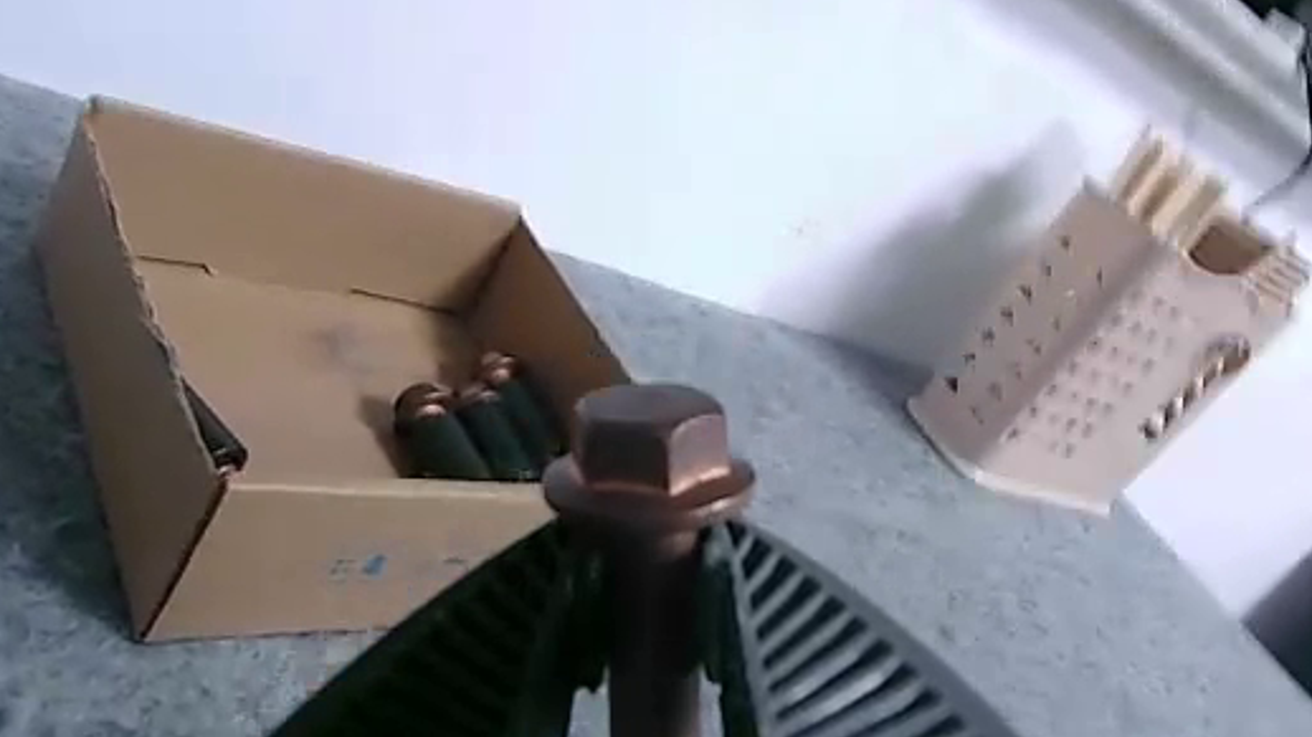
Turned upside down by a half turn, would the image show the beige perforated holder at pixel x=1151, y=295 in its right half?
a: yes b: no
b
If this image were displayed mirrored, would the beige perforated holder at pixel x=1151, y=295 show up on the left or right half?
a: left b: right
a
